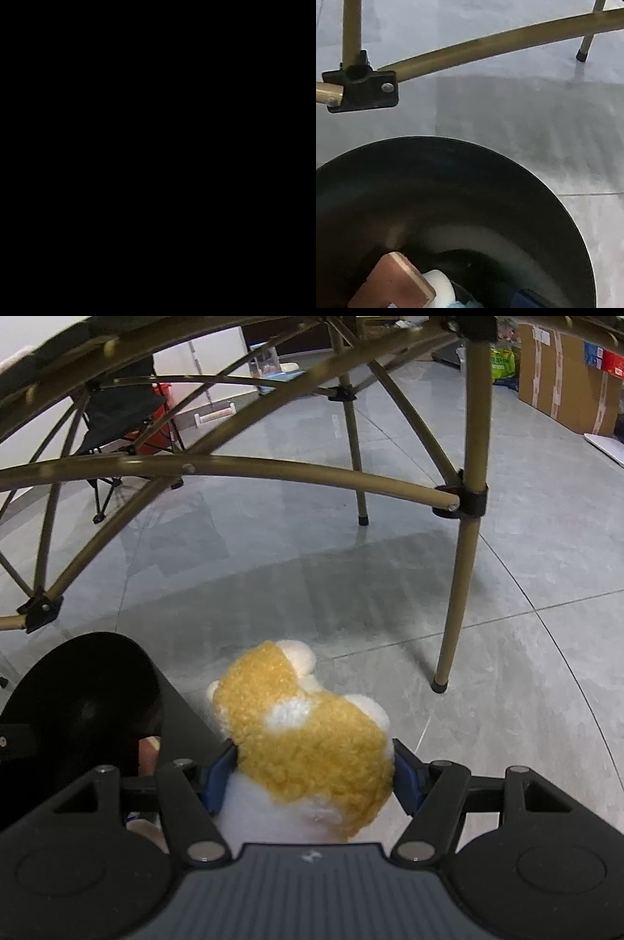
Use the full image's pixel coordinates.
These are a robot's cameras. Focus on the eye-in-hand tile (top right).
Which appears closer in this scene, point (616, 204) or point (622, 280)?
point (622, 280)

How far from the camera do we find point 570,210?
0.57 meters

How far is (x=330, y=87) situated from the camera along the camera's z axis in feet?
0.75

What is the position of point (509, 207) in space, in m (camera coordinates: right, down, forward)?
(0.031, 0.040, 0.289)

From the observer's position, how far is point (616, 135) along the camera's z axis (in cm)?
67.9

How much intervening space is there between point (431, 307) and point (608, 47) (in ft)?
2.37

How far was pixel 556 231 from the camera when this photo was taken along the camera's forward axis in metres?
0.26

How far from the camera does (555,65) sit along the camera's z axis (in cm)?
76.7

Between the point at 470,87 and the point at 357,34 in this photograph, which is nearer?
the point at 357,34

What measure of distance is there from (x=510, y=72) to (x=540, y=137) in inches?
6.35

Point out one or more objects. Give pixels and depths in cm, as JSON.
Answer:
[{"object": "brown block", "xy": [390, 285], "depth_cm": 38.8}, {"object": "white puck", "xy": [440, 287], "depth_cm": 41.4}]

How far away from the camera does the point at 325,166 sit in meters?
0.24

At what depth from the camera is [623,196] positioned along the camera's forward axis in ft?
1.97

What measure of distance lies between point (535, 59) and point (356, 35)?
57.0cm

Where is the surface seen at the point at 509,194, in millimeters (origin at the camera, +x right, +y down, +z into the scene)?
(30, 29, 280)

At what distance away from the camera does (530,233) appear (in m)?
0.28

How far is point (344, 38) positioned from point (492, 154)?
13.6 cm

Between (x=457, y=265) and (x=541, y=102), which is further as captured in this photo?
(x=541, y=102)
